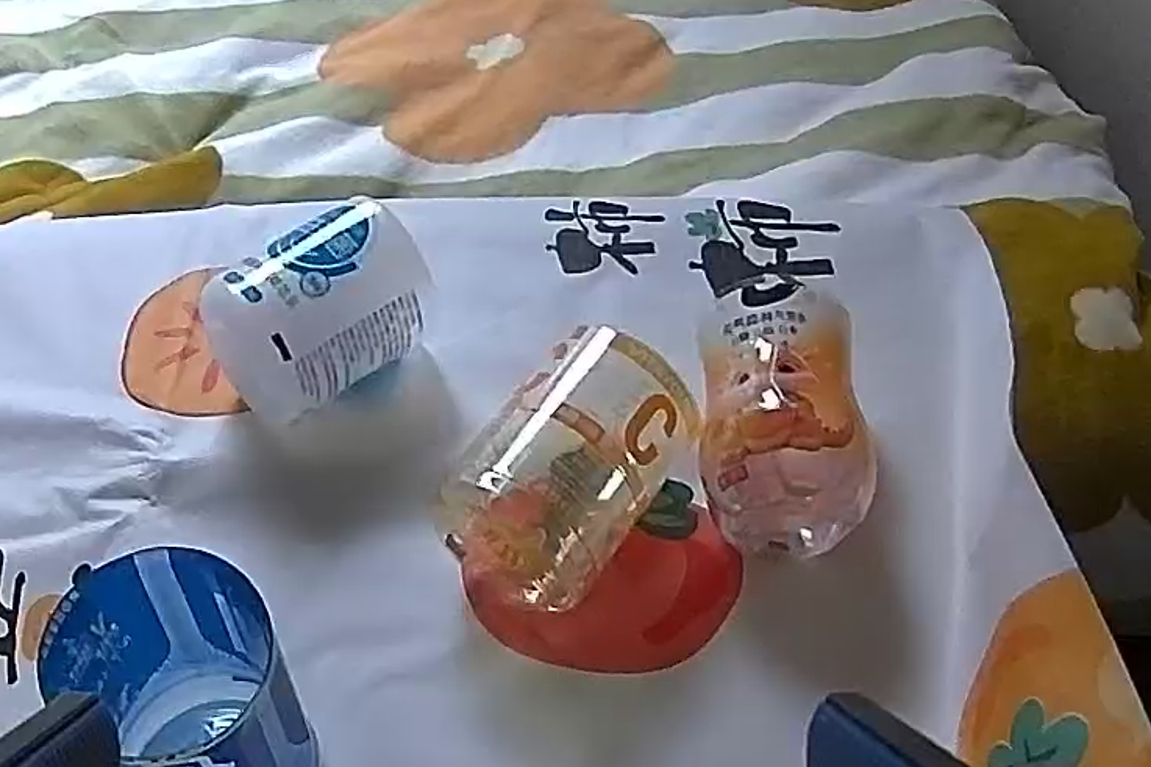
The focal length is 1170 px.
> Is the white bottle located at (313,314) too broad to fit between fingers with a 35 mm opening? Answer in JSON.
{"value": true}
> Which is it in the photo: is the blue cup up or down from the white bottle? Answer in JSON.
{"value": "down"}
